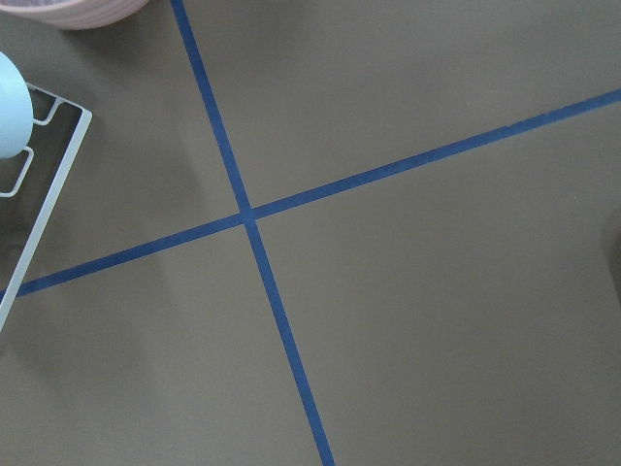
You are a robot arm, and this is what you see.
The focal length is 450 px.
Quick one: depth of pixel 490,53?
15 inches
What's the distance to pixel 2,316 from the camera position?
15 inches
how far is pixel 56,359 from pixel 2,316 in real life
2 inches
depth of pixel 511,387
15 inches
How far into the scene is pixel 56,359, counting from the camera?
15 inches
Depth estimate for pixel 188,280, please.
15 inches
What's the z-distance of pixel 72,149 from the camera?
15 inches
